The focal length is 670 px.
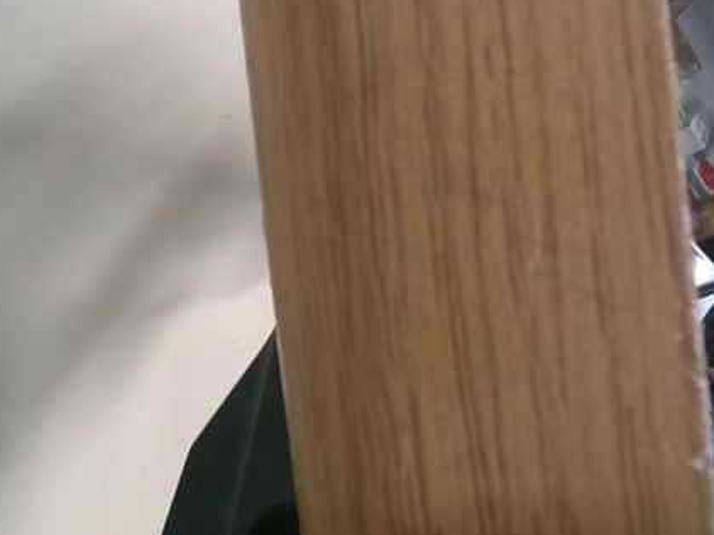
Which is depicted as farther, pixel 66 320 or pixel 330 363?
pixel 66 320

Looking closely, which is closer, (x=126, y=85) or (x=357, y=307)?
(x=357, y=307)

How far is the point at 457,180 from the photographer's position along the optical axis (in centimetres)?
5.7

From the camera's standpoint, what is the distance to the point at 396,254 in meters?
0.058

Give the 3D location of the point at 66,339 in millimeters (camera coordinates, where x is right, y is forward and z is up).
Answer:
(-106, 252, -26)

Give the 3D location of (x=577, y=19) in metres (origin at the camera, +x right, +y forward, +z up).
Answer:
(0.019, 0.056, 0.021)

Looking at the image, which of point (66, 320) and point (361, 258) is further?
point (66, 320)

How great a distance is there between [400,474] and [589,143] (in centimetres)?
3.3

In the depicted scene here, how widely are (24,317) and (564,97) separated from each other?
0.766ft

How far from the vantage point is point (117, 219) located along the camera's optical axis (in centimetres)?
29.4

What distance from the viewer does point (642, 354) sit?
2.20 inches

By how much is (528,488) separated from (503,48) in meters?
0.038

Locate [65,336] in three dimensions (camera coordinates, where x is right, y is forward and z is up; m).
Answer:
(-0.107, 0.252, -0.025)

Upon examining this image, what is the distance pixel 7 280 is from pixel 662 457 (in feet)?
0.791

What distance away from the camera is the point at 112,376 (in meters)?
0.259

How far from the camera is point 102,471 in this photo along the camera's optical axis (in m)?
0.240

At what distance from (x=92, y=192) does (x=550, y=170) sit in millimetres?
269

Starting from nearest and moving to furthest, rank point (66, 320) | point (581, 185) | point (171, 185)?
1. point (581, 185)
2. point (66, 320)
3. point (171, 185)

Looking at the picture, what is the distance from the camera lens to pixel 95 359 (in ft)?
0.843

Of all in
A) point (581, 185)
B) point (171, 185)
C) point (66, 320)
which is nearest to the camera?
point (581, 185)

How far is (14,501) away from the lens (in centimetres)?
21.5

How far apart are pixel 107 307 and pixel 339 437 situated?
0.765 ft

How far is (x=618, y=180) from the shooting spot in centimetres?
5.6
